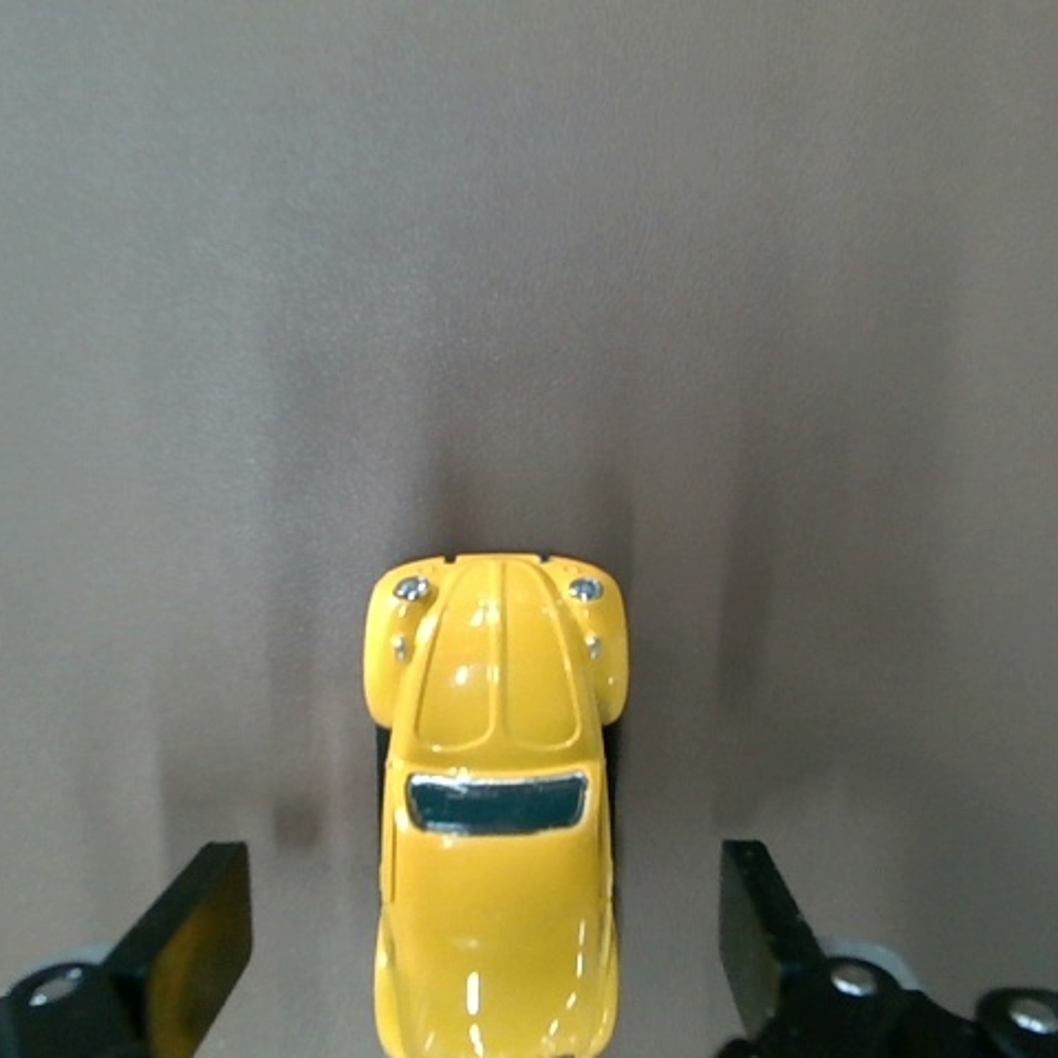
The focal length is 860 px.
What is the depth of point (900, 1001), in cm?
10.2
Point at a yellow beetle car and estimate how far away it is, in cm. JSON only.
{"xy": [497, 651], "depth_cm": 14.3}
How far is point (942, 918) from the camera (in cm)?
17.9
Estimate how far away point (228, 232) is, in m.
0.16
